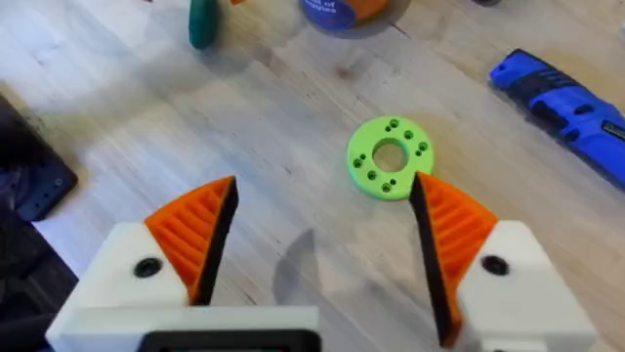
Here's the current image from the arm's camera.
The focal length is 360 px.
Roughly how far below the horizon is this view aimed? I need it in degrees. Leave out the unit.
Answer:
76
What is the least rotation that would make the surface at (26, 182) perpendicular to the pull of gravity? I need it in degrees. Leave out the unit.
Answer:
8
